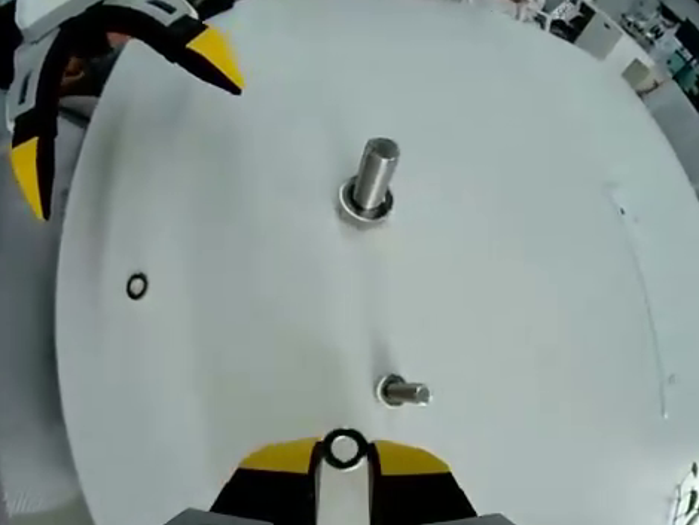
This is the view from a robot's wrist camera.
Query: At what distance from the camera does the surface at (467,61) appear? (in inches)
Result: 12.7 in
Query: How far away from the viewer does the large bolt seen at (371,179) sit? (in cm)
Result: 17.2 cm
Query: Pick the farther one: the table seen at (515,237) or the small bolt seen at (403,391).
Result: The table
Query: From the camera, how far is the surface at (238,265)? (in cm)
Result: 19.3 cm
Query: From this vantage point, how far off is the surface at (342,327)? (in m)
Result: 0.188 m
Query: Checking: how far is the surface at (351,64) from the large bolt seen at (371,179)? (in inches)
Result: 7.7 in
